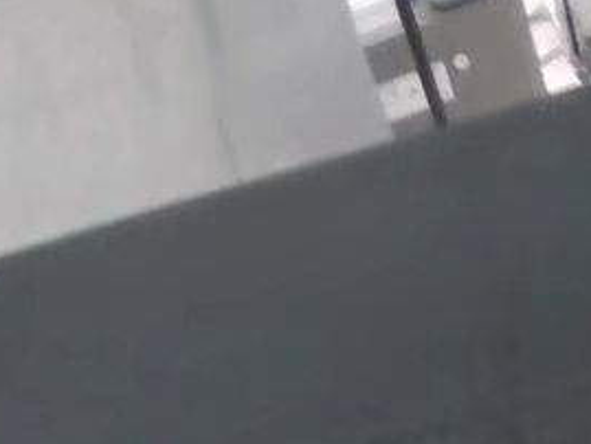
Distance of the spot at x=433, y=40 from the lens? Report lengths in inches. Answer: Approximately 82.5 inches.
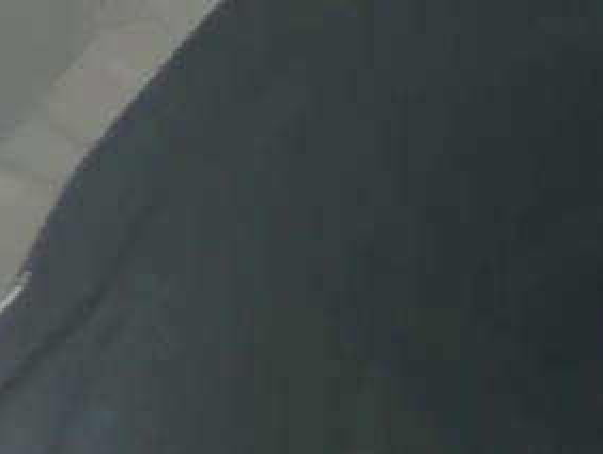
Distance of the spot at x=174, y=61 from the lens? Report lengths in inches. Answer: Approximately 35.2 inches.
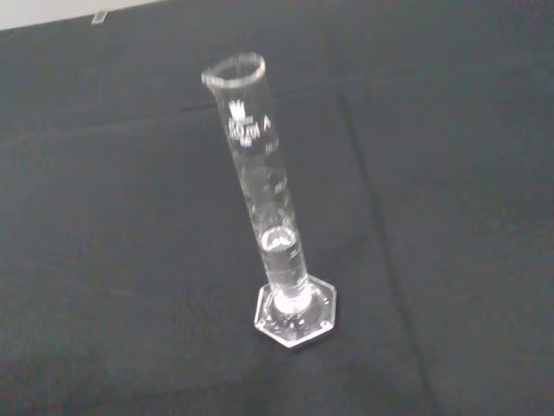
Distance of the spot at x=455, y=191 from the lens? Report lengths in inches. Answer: Approximately 17.5 inches.
